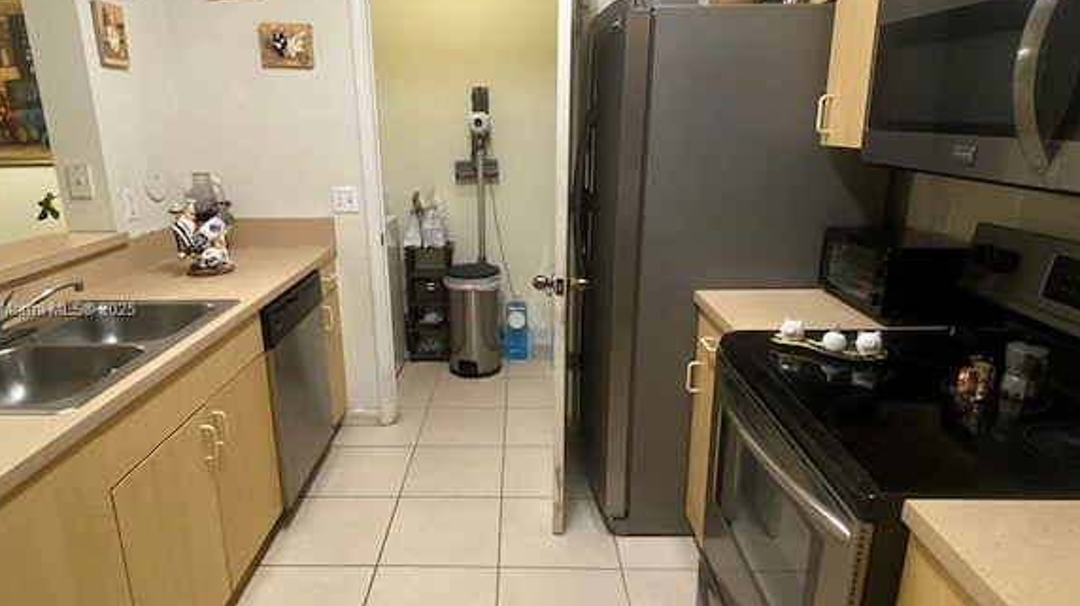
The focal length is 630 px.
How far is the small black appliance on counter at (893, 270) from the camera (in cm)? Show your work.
Endpoints: (820, 265), (960, 292)
Physical size: about 34.9 cm
Size in pixels = sqrt((960 - 820)^2 + (292 - 265)^2) = 143 px
Depth = focal length * physical size / size in pixels = 630 * 34.9 / 143 = 153.8 cm
